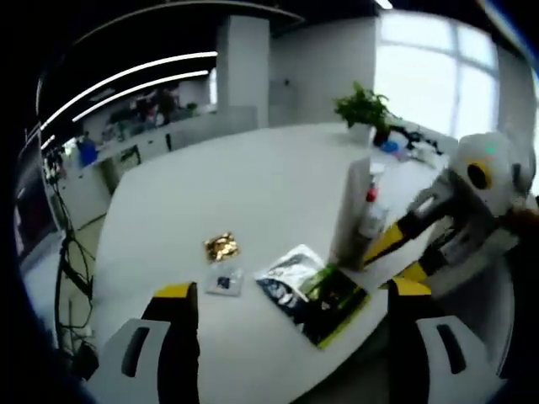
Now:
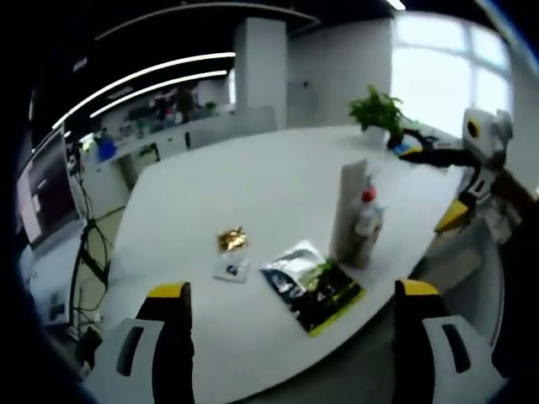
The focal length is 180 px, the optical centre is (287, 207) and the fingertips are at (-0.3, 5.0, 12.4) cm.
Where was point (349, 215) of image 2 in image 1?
[353, 216]
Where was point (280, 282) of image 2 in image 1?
[279, 292]
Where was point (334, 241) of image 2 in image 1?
[335, 244]
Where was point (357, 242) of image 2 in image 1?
[360, 244]
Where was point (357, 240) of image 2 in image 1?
[360, 242]
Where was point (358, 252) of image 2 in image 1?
[361, 254]
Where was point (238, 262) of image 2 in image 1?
[230, 272]
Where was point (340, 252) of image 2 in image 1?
[342, 255]
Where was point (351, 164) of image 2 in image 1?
[357, 162]
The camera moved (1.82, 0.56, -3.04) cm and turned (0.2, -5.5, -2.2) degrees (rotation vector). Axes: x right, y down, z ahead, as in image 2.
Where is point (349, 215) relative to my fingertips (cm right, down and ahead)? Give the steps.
Match in image 1: (353, 216)
Lens distortion: small
With the camera's turn undone = (353, 216) rotated by (-0.2, 5.5, 2.2) degrees = (373, 220)
Disparity in x = 373 - 349 = 24 px
Pixels from centre = 373 - 287 = 86 px
Depth = (focal length · move right - pixels from centre · move ahead) / disparity = (180 · 1.82 - 86 · (-3.04)) / 24 = (327.6 - (-261.44)) / 24 = 589.04 / 24 = 24.5 cm
Right of the camera ≈ 8.9 cm
Down from the camera ≈ 1.1 cm
Offset = (right, down, depth) - fingertips = (8.9, 1.1, 24.5) - (-0.3, 5.0, 12.4) = (9.2, -3.9, 12.1) cm
Between the fingers? no
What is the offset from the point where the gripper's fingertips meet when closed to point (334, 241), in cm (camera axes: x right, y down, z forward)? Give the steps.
Match in image 1: (335, 244)
Lens distortion: small
With the camera's turn undone = (335, 244) rotated by (-0.2, 5.5, 2.2) degrees = (353, 248)
Disparity in x = 353 - 334 = 19 px
Pixels from centre = 353 - 287 = 66 px
Depth = (focal length · move right - pixels from centre · move ahead) / disparity = (180 · 1.82 - 66 · (-3.04)) / 19 = (327.6 - (-200.64)) / 19 = 528.24 / 19 = 27.8 cm
Right of the camera ≈ 7.6 cm
Down from the camera ≈ 5.6 cm
Offset = (right, down, depth) - fingertips = (7.6, 5.6, 27.8) - (-0.3, 5.0, 12.4) = (7.9, 0.6, 15.4) cm
Between the fingers? no
